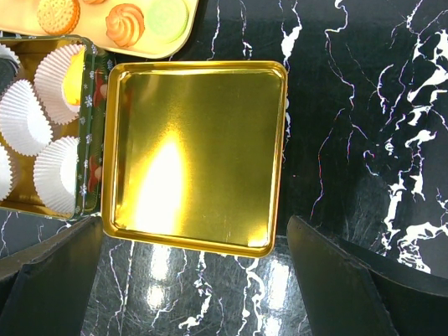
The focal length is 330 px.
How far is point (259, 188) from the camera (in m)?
0.302
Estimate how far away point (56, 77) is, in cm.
32.5
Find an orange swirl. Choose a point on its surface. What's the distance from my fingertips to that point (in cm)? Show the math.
Where the fingertips would meet: at (193, 225), depth ≈ 14.9 cm
Orange swirl: at (126, 18), depth ≈ 31.6 cm
Forward = object depth - fingertip depth = 31.6 - 14.9 = 16.7 cm
Right of the fingertips ≈ -6.8 cm
Down from the fingertips ≈ -17.8 cm
Distance = √(forward² + right² + down²) = √(16.7² + (-6.8)² + (-17.8)²) = 25.3 cm
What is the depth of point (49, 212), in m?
0.328
